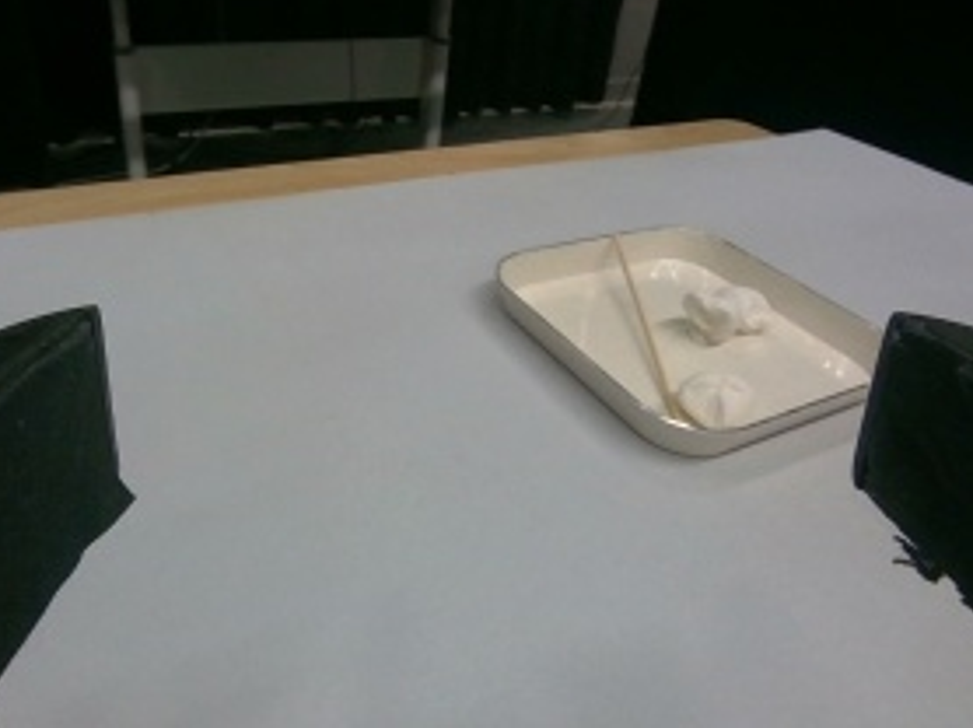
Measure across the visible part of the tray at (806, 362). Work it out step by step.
Physical span ≈ 15.6 cm
Edges: (529, 248), (817, 414)
Span in pixels = √((817 − 529)² + (414 − 248)²) = 332 px
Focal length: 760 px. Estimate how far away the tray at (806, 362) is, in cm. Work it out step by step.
Depth = focal length × physical span / span in pixels = 760 × 15.6 / 332 = 35.7 cm
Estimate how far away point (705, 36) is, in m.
1.27
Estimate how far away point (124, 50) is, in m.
1.60
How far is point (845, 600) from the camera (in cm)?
24.5
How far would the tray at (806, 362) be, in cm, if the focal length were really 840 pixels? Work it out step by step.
Depth = focal length × physical span / span in pixels = 840 × 15.6 / 332 = 39.5 cm
